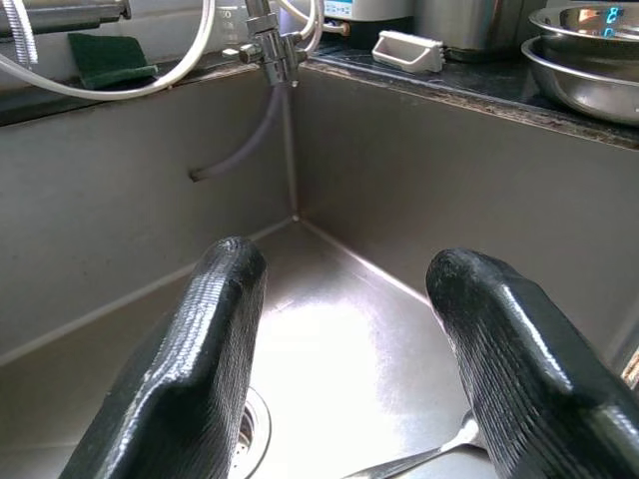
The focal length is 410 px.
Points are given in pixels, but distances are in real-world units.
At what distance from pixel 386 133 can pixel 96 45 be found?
299 millimetres

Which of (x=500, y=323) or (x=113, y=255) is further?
(x=113, y=255)

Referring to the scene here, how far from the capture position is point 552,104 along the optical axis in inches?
11.69

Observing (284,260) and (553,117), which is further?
(284,260)

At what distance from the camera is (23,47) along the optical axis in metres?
0.30

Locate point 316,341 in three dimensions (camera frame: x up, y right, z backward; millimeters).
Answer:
(-113, -7, -437)

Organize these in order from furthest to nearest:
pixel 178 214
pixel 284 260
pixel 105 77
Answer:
pixel 284 260
pixel 178 214
pixel 105 77

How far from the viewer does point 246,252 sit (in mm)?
90

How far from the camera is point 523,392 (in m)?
0.06

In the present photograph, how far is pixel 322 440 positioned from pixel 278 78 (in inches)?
12.54

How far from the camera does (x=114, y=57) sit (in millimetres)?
394

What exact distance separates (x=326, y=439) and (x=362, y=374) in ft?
0.24

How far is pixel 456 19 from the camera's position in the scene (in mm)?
398

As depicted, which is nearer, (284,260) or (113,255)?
(113,255)

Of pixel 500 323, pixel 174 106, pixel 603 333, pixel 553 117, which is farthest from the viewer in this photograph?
pixel 174 106

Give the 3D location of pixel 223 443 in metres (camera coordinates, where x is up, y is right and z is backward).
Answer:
(-0.034, -0.016, -0.066)

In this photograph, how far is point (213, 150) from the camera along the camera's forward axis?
1.537 ft

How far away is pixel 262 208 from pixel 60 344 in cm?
28.5

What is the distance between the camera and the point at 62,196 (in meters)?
0.38

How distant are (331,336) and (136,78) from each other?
329mm

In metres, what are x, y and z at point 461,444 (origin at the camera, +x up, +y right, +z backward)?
(-0.176, 0.119, -0.339)

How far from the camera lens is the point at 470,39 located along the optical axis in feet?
1.30

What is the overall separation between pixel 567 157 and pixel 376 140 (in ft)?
0.60
